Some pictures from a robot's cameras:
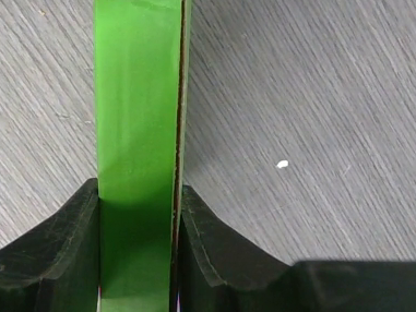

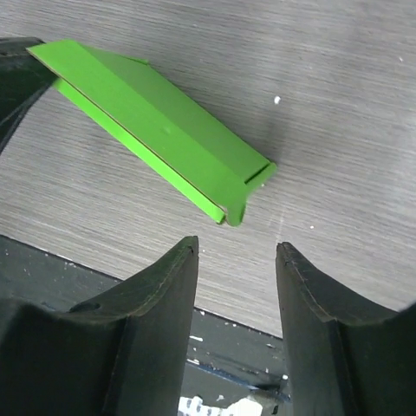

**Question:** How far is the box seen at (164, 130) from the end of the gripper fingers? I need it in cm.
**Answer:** 7.8 cm

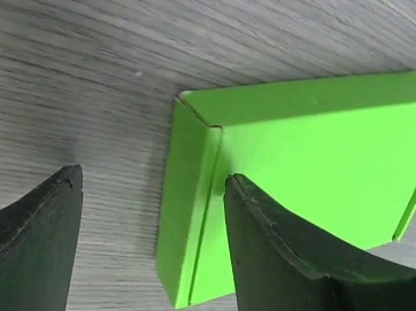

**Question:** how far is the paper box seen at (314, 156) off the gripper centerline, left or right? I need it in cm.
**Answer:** right by 5.9 cm

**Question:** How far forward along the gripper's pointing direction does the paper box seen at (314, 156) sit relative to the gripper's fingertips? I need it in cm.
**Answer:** 1.6 cm

